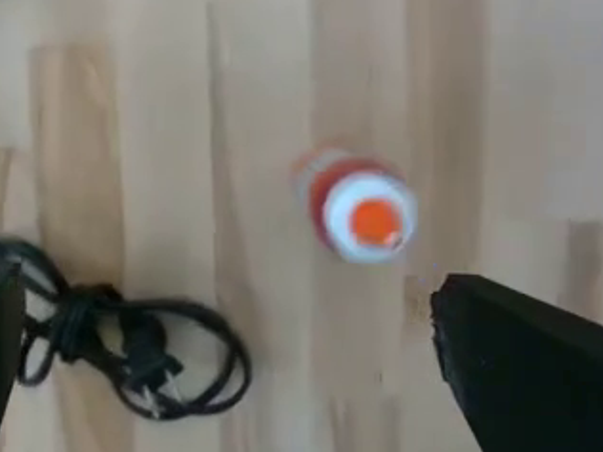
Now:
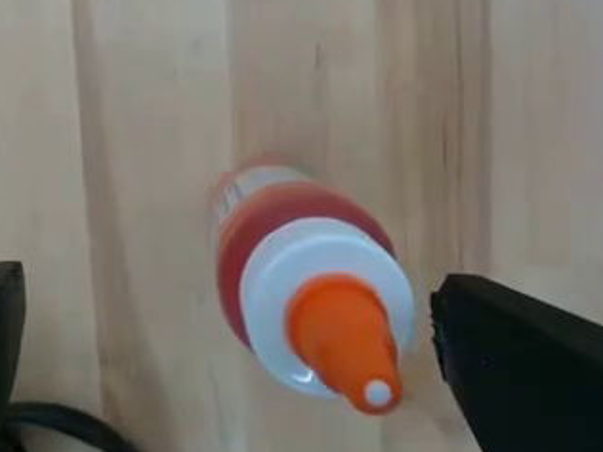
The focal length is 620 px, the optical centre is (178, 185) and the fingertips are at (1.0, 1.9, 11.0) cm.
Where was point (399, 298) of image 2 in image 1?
[412, 221]
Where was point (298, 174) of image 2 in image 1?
[354, 154]
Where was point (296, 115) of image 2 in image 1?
[354, 115]
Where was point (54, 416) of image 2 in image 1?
[186, 306]
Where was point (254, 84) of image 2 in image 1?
[327, 94]
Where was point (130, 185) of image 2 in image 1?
[241, 159]
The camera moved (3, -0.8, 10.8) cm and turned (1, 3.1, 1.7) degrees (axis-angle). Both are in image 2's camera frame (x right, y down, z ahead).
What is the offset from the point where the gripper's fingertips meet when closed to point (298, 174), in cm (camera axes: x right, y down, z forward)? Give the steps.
Match in image 1: (354, 154)
Lens distortion: small, but there's too little parallax to triangulate reliably
Depth by eye ≈ 18.3 cm
Right of the camera = (x - centre x) * depth / focal length = (298 - 178) * 18.3 / 620 = 3.5 cm
Down from the camera = (y - centre y) * depth / focal length = (174 - 185) * 18.3 / 620 = -0.3 cm
Offset = (right, down, depth) - fingertips = (3.5, -0.3, 18.3) - (1.0, 1.9, 11.0) = (2.5, -2.2, 7.3) cm
Would closing now pinch that exact spot? no
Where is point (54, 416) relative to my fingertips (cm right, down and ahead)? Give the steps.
Match in image 1: (186, 306)
Lens distortion: small
With the camera's turn undone = (186, 306) rotated by (-1, -3.1, -1.7) degrees = (156, 318)
Parallax in x = 156 - 54 = 102 px
Pixels from centre = 156 - 178 = -22 px
Depth = (focal length * move right - pixels from centre * move ahead) / parallax = (620 * 3 - (-22) * 10.8) / 102 = (1860 - (-237.6)) / 102 = 2097.6 / 102 = 20.6 cm
Right of the camera = (x - centre x) * depth / focal length = (54 - 178) * 20.6 / 620 = -4.1 cm
Down from the camera = (y - centre y) * depth / focal length = (416 - 185) * 20.6 / 620 = 7.7 cm
Offset = (right, down, depth) - fingertips = (-4.1, 7.7, 20.6) - (1.0, 1.9, 11.0) = (-5.1, 5.8, 9.6) cm
Would closing now pinch that exact spot? no
